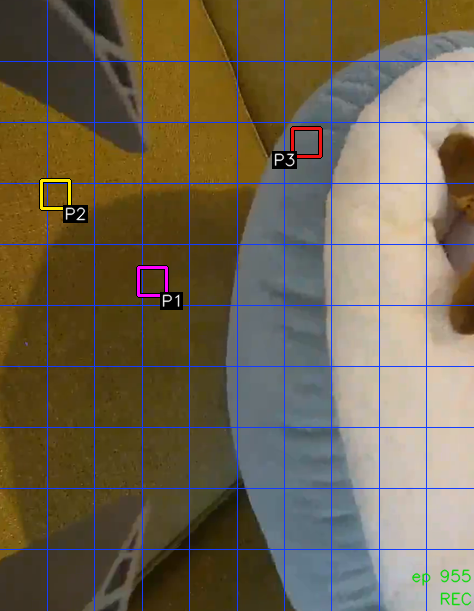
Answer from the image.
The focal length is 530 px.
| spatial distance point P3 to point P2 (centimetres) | 15.8 |
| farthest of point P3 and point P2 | point P2 |
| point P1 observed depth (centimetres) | 34.6 |
